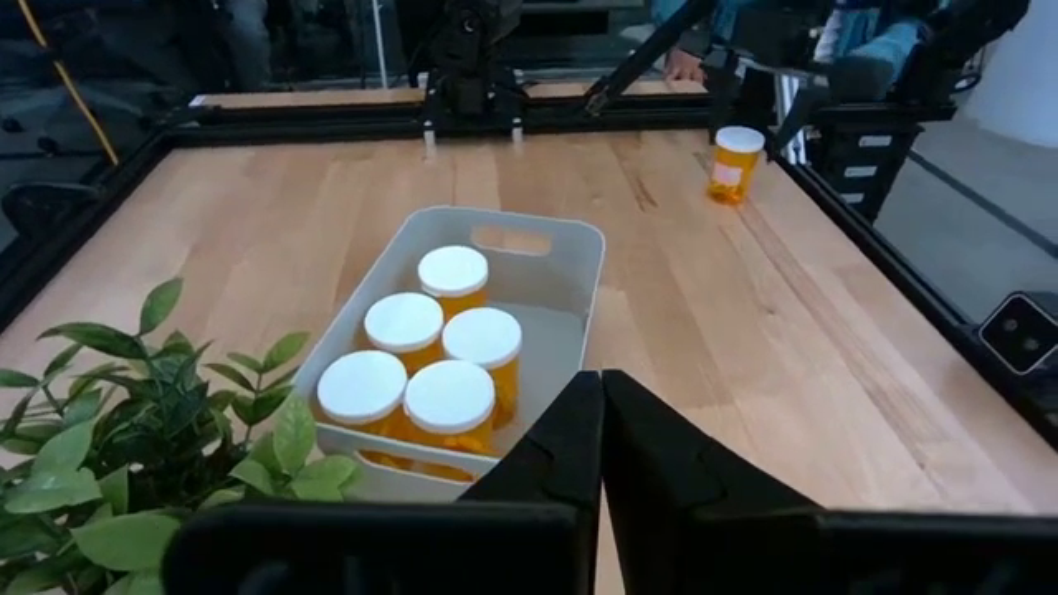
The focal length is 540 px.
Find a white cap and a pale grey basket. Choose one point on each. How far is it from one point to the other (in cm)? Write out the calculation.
White cap: at (450, 395), depth ≈ 25.2 cm
Pale grey basket: at (541, 250), depth ≈ 39.9 cm
Difference in the image plane ≈ 9.4 cm
Depth difference = 39.9 − 25.2 = 14.7 cm
Straight-line distance = √(difference in the image plane² + depth difference²) = √(9.4² + 14.7²) = 17.4 cm
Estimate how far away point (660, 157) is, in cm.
59.3
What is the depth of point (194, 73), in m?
1.627
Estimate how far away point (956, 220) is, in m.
1.698
